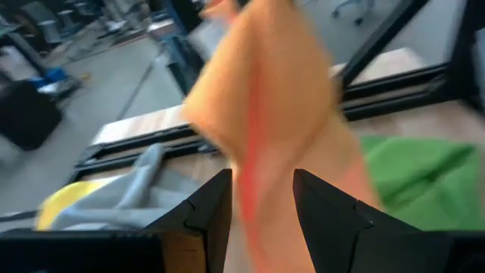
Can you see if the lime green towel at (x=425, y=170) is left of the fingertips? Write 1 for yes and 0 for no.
0
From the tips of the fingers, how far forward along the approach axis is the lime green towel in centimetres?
15.8
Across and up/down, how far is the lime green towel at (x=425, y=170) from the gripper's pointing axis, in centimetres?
right by 20.1 and down by 7.6
